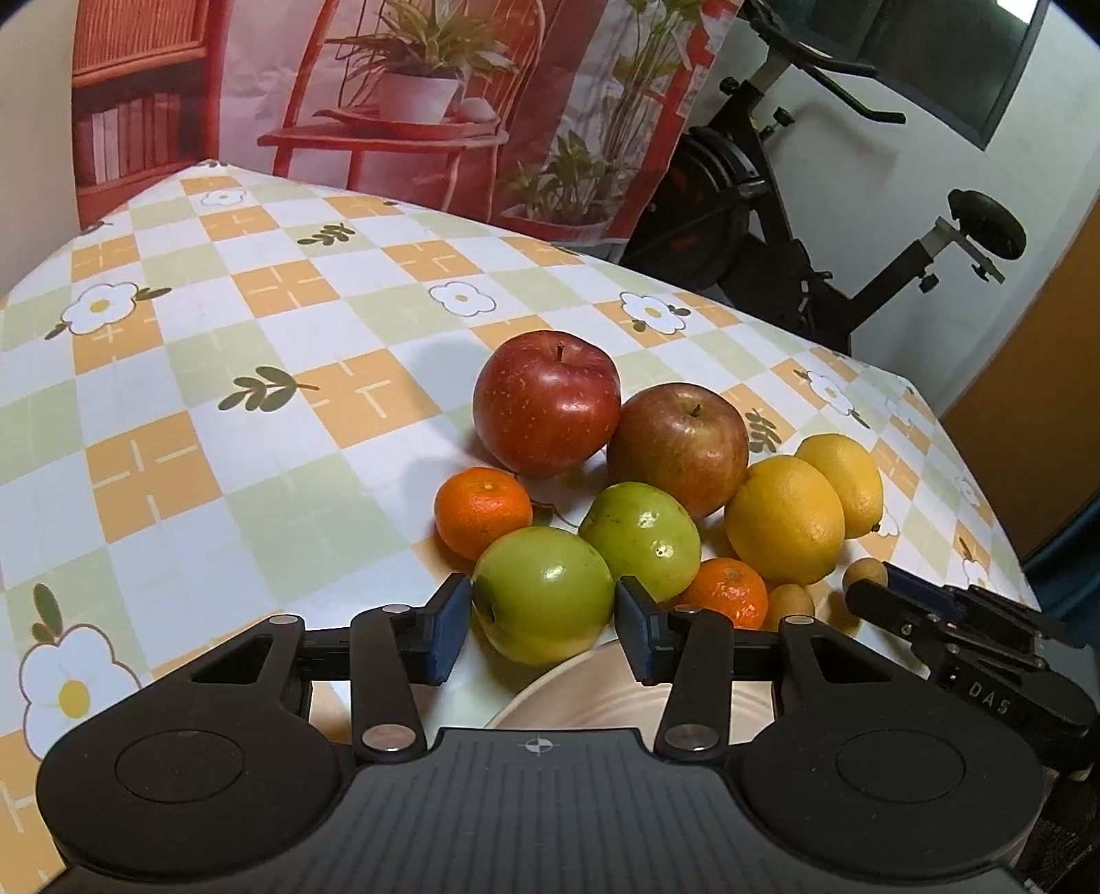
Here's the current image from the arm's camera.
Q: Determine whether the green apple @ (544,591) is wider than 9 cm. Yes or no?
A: no
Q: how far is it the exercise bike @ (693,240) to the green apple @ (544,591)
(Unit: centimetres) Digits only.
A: 133.3
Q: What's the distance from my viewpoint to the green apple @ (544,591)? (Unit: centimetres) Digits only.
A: 14.0
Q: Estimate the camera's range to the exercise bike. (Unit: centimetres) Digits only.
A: 123.8
